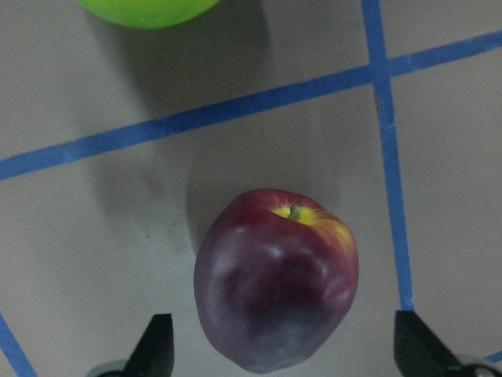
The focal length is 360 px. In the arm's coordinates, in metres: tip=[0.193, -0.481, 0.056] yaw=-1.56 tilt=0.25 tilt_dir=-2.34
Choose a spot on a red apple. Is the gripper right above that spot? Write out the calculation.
Red apple: at (276, 274)
Going straight down, the gripper lands at: (281, 320)
Error right in the image ~ -0.003 m
Error up in the image ~ 0.025 m
Image right, in the arm's axes = (cos(yaw), sin(yaw)) = (cos(-1.56), sin(-1.56)) = (0.011, -1.000)
Image up, in the arm's axes = (-sin(yaw), cos(yaw)) = (1.000, 0.011)
Move = error right * image right + error up * image up = -0.003 * (0.011, -1.000) + 0.025 * (1.000, 0.011) = (0.025, 0.003) m
New position = tip + move = (0.193, -0.481) + (0.025, 0.003) = (0.218, -0.478) m
Length of the move = sqrt(0.025**2 + 0.003**2) = 0.025 m
Lined up (within 0.02 m)? 0.025 >= 0.02, so no
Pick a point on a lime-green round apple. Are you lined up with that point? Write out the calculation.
Lime-green round apple: at (133, 13)
Going straight down, the gripper lands at: (281, 320)
Error right in the image ~ -0.050 m
Error up in the image ~ 0.124 m
Image right, in the arm's axes = (cos(yaw), sin(yaw)) = (cos(-1.56), sin(-1.56)) = (0.011, -1.000)
Image up, in the arm's axes = (-sin(yaw), cos(yaw)) = (1.000, 0.011)
Move = error right * image right + error up * image up = -0.050 * (0.011, -1.000) + 0.124 * (1.000, 0.011) = (0.123, 0.051) m
New position = tip + move = (0.193, -0.481) + (0.123, 0.051) = (0.316, -0.430) m
Length of the move = sqrt(0.123**2 + 0.051**2) = 0.133 m
Lined up (within 0.02 m)? 0.133 >= 0.02, so no
